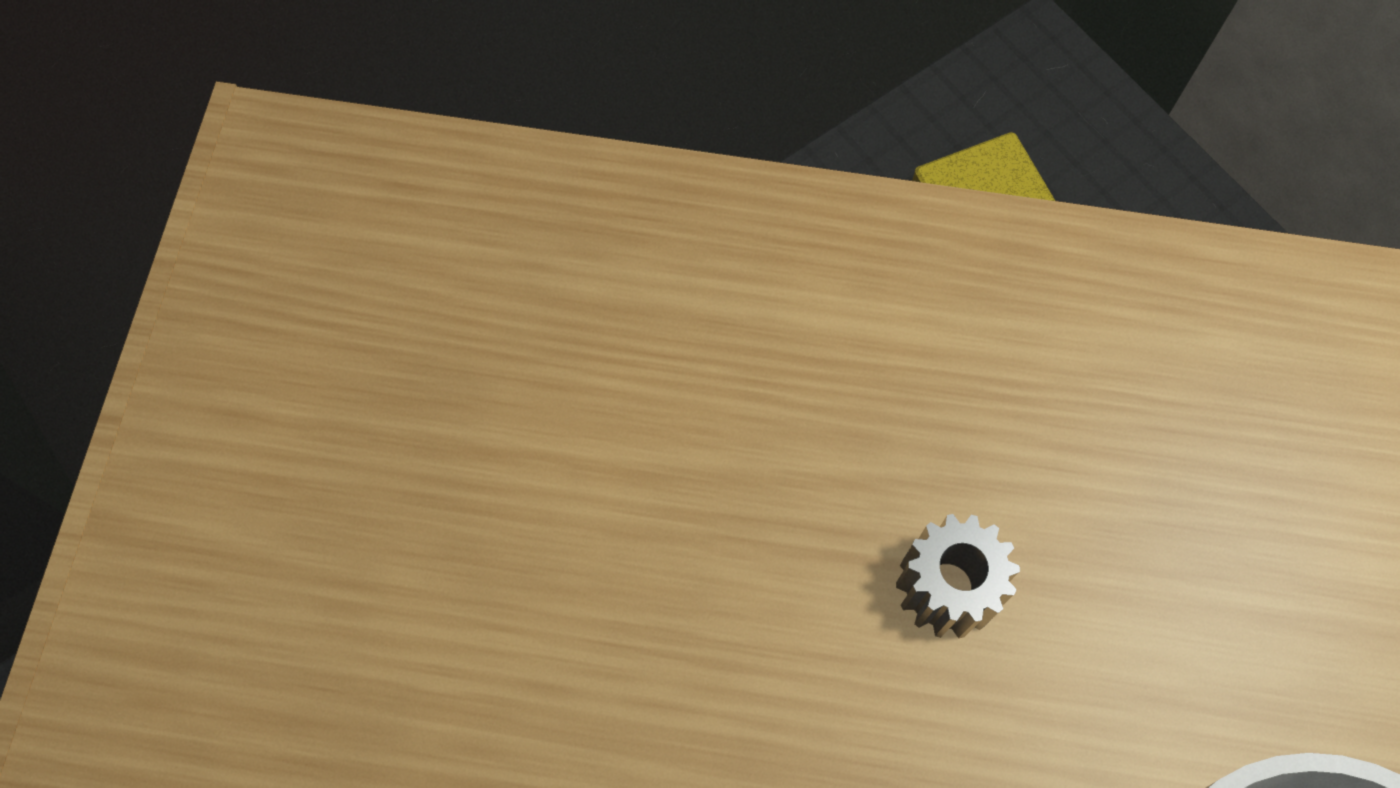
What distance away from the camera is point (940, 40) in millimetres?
1780

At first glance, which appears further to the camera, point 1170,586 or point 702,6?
point 702,6

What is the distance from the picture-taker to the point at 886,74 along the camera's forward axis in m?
1.76

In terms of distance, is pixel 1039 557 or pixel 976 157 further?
pixel 976 157

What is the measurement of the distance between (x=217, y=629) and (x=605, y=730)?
0.336ft

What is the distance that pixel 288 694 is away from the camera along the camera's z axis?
327 mm

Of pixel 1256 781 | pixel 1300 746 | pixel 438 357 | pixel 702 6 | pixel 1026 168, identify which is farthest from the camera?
pixel 702 6

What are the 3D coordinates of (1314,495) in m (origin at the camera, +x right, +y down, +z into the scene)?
(0.163, 0.027, 0.348)

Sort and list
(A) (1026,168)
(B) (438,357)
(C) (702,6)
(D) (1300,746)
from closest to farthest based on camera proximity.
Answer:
1. (D) (1300,746)
2. (B) (438,357)
3. (A) (1026,168)
4. (C) (702,6)

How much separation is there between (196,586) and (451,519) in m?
0.07

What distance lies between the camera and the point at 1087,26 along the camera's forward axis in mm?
1790

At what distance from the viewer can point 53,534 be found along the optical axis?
1.44 m

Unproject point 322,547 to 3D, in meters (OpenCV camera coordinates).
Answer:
(-0.098, 0.040, 0.341)

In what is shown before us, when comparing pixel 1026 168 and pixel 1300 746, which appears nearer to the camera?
pixel 1300 746

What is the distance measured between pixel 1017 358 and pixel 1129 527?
0.179 ft

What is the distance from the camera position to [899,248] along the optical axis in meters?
0.37

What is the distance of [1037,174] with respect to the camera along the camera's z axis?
823 millimetres

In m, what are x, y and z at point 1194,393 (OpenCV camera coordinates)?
(0.135, 0.000, 0.358)

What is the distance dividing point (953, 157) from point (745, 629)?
0.56 metres

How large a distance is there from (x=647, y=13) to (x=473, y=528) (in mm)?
1554

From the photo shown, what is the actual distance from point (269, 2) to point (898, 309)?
165.2cm

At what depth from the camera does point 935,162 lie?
0.82 meters

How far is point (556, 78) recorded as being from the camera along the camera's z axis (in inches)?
69.07
